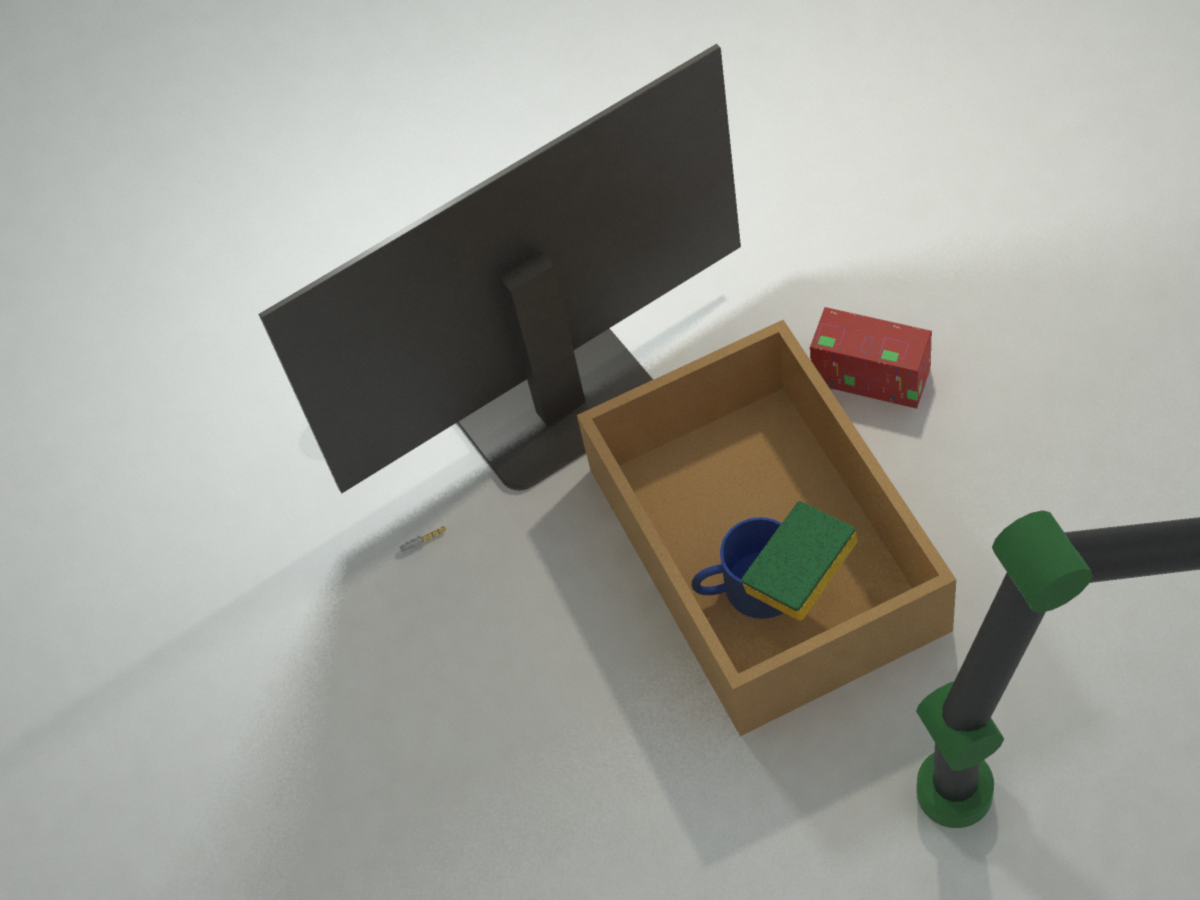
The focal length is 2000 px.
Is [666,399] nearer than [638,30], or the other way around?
[666,399]

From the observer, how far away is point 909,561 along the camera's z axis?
216.0 centimetres

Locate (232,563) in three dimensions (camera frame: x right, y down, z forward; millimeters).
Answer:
(-427, 132, 2324)

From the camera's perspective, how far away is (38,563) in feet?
7.731

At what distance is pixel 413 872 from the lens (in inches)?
82.61

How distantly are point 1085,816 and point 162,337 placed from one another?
1.256m

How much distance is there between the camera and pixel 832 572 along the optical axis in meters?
2.110

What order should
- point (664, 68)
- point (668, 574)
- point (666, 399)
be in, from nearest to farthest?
1. point (668, 574)
2. point (666, 399)
3. point (664, 68)

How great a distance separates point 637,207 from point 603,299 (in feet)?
0.441

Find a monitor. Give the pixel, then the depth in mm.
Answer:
[517, 290], 2136 mm

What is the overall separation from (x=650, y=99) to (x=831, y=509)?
51.3cm

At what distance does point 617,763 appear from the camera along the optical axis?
213.5 cm

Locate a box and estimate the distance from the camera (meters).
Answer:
[872, 356], 2.273 meters

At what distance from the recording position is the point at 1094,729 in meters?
2.090

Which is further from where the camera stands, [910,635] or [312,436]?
[312,436]

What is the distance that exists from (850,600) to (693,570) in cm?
17.9

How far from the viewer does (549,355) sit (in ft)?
7.405

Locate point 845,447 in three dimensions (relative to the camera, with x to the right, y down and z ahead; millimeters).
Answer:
(271, -3, 2203)

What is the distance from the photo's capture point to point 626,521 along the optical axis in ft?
7.320
